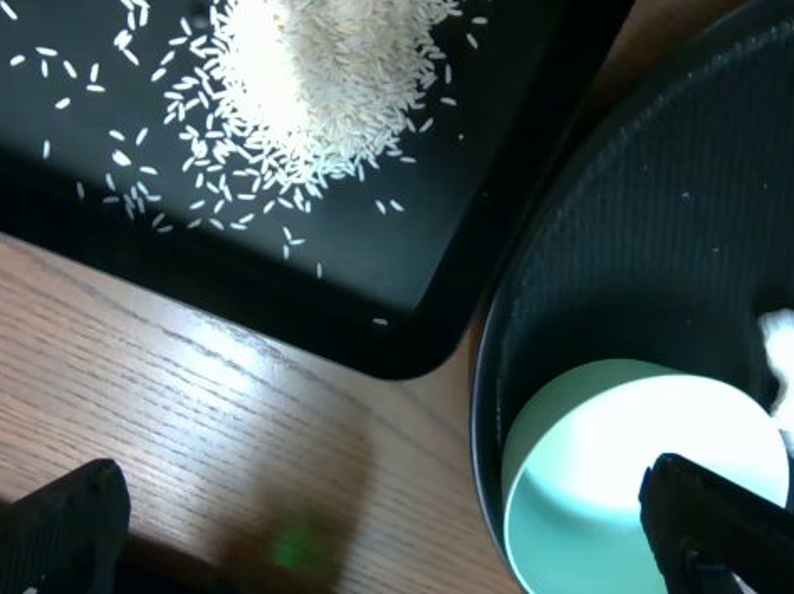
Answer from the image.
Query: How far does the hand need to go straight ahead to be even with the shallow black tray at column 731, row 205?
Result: 161 mm
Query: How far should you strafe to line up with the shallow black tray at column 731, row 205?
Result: right 152 mm
